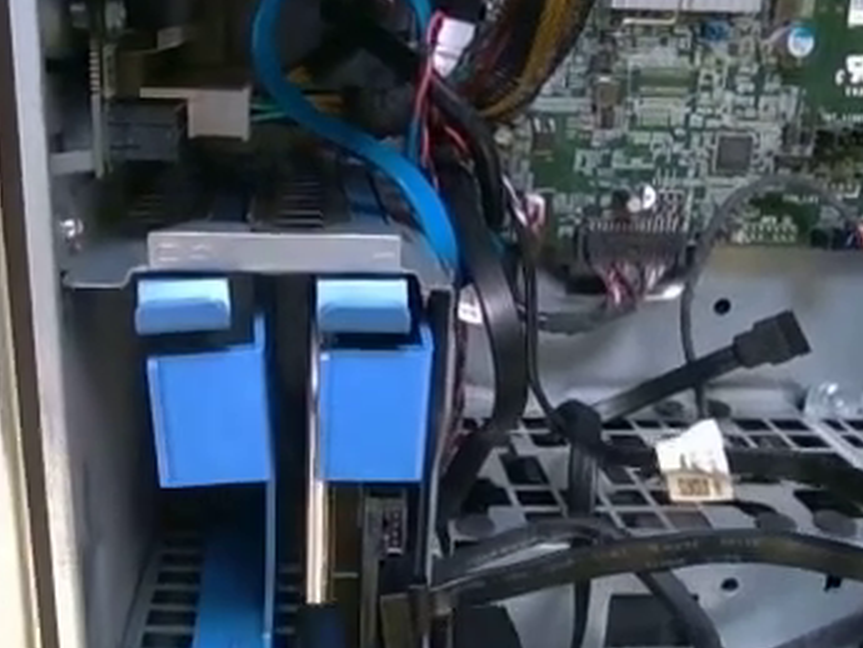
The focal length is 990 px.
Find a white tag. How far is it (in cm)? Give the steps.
Position in the image: (696, 466)
Edge pixels: (665, 476), (725, 456)
Size in the image = √((725 − 665)² + (476 − 456)²) = 63 px
True size ≈ 1.2 cm
Depth = focal length × true size / size in the image = 990 × 1.2 / 63 = 18.9 cm
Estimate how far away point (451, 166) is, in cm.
23.2
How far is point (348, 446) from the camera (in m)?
0.185
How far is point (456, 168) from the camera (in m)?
0.232
